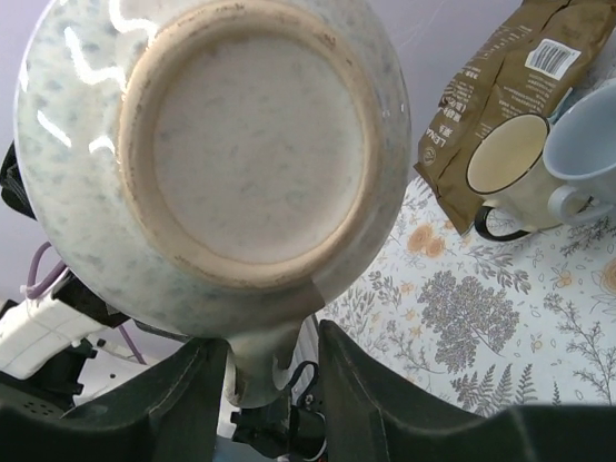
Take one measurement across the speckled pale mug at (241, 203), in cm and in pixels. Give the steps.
Real size ≈ 8.5 cm
Edge pixels: (31, 203), (400, 203)
Size in the image = 400 − 31 = 369 px
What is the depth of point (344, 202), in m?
0.092
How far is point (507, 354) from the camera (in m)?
0.425
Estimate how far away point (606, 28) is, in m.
0.432
